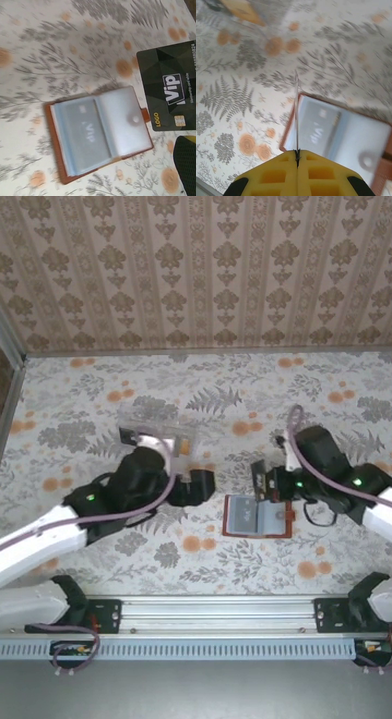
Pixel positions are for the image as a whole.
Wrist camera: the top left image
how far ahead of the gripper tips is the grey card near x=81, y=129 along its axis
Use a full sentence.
Measured along the approach axis, the fingertips are short of the grey card near x=81, y=129 by 5.8 inches.
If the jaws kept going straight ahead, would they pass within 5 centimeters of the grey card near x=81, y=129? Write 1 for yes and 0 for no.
0
